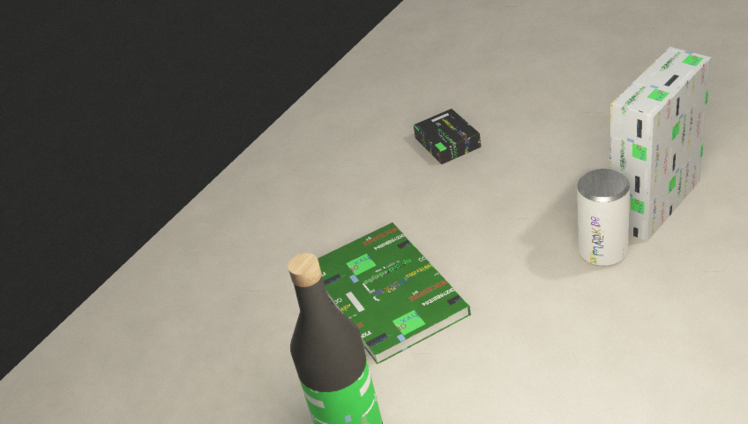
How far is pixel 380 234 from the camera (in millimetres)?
1336

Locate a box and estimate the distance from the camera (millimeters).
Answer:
(447,136), 1473 millimeters

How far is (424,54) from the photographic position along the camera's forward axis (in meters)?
1.73

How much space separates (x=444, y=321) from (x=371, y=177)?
0.35 meters

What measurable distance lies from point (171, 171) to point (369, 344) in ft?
6.45

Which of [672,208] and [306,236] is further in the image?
[306,236]

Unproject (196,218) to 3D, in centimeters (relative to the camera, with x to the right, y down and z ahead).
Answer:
(-28.2, 1.0, 146.2)

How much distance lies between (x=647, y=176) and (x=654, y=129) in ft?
0.24

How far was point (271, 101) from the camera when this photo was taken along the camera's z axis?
324.0cm

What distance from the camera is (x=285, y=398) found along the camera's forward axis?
1.16 m

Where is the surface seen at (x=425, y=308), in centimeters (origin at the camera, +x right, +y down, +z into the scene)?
(6.8, 12.7, 121.2)

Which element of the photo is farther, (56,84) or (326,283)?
(56,84)

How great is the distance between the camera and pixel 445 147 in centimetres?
145.1

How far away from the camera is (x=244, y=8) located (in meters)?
3.81

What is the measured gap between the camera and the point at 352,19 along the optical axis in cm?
359.1

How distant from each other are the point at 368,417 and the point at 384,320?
21.3 centimetres

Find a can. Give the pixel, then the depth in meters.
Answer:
[603, 216], 1.182 meters

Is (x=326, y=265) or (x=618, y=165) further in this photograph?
(x=326, y=265)

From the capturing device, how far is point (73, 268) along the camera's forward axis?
8.911 ft
